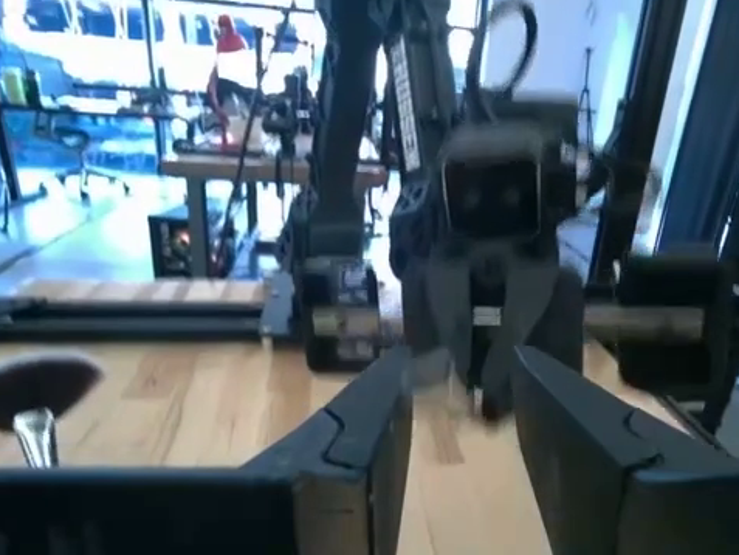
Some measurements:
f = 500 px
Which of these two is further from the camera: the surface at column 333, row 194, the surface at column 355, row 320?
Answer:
surface at column 333, row 194
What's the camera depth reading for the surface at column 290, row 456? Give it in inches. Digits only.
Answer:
2.4
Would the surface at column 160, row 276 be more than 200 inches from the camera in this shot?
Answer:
nope
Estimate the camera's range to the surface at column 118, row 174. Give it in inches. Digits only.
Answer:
166.6
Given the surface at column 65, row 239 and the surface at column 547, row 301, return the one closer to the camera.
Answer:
surface at column 547, row 301
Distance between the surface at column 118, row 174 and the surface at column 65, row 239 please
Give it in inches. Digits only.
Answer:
35.6
